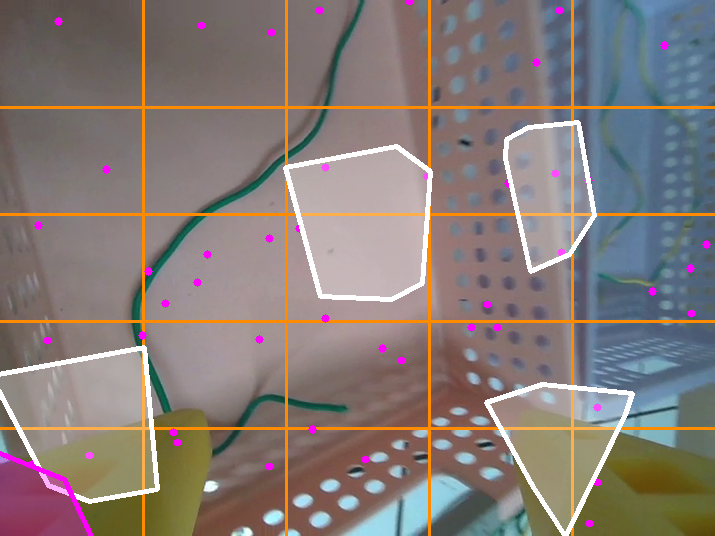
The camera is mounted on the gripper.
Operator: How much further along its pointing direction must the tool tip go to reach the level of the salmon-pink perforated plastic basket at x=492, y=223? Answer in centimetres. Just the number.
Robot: 14.7
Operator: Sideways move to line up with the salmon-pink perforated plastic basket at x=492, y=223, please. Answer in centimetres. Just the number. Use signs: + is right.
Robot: 6.8
